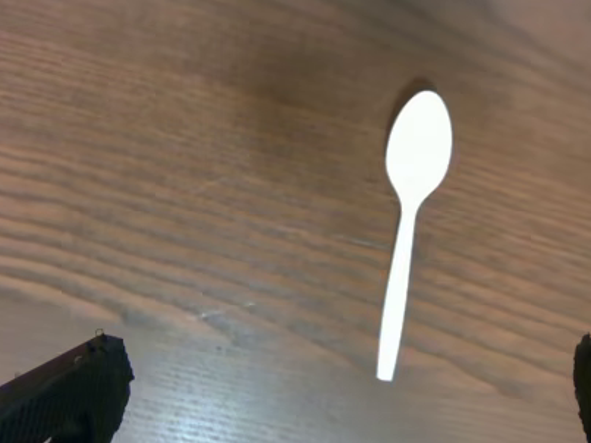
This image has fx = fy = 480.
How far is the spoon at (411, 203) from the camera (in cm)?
28.8
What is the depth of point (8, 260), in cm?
25.6
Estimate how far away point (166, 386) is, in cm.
26.1
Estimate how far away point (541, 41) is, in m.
0.31
